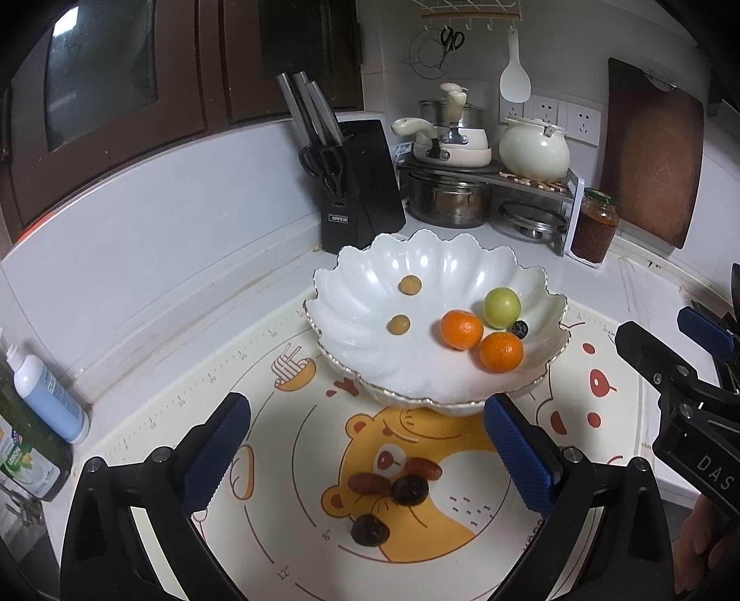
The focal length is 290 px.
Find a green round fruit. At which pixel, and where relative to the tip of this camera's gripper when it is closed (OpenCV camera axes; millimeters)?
(502, 302), offset (154, -48, 166)

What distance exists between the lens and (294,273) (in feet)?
1.524

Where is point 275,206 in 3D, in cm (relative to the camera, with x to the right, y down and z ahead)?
(-15.5, -18.3, 44.2)

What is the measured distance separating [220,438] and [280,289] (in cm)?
37.1

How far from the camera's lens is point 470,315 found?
0.925 ft

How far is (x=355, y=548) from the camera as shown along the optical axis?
6.34 inches

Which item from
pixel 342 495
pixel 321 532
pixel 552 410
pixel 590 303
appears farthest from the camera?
pixel 590 303

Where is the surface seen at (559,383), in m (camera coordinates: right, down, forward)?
(0.216, 0.077, 0.258)

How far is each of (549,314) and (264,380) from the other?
32.6cm

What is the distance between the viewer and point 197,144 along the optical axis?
0.288 metres

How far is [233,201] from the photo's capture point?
377 millimetres

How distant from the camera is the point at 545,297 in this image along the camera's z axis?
0.286m

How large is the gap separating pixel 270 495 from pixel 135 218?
0.359 m

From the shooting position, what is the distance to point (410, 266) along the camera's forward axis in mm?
393

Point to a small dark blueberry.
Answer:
(519,328)

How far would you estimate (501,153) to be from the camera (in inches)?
18.84

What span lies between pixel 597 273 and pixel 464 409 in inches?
19.04

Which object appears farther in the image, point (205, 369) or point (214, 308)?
point (214, 308)

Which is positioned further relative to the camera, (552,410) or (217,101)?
(217,101)
